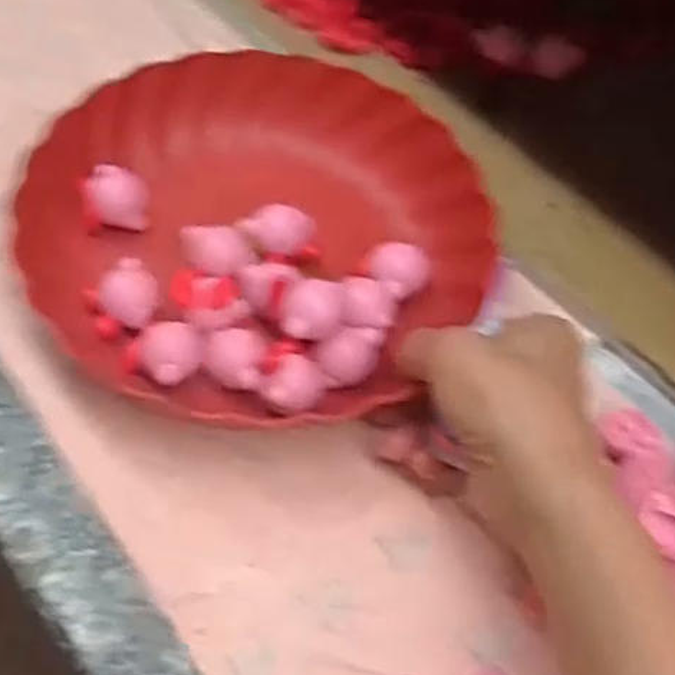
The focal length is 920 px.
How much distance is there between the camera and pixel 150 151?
0.536 metres

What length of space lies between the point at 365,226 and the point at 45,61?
255 millimetres

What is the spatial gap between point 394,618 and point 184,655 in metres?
0.091

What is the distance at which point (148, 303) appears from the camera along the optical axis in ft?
1.504

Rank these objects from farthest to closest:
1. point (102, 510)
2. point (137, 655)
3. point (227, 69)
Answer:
point (227, 69)
point (102, 510)
point (137, 655)

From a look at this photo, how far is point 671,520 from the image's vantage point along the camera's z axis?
1.391ft

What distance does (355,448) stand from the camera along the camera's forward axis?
17.50 inches

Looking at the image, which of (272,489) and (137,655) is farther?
(272,489)

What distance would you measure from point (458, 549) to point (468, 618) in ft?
0.100

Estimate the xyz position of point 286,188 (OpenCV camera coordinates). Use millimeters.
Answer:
(-31, -89, 544)

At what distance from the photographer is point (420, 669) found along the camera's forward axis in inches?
15.63

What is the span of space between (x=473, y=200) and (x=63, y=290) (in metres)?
0.226

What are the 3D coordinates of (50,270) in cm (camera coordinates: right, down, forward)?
(-15.1, -3.5, 47.3)

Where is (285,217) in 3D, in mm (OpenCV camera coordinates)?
(-29, -66, 498)

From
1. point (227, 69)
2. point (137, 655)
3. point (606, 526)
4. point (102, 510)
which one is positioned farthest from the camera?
point (227, 69)

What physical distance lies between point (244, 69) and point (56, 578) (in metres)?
0.306

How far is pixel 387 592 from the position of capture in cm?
41.5

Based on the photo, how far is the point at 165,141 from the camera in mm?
538

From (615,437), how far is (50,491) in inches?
10.73

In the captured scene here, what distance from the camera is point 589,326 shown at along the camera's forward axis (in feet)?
1.678

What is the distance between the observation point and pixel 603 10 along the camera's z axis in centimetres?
65.4

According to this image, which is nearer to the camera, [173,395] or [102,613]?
[102,613]
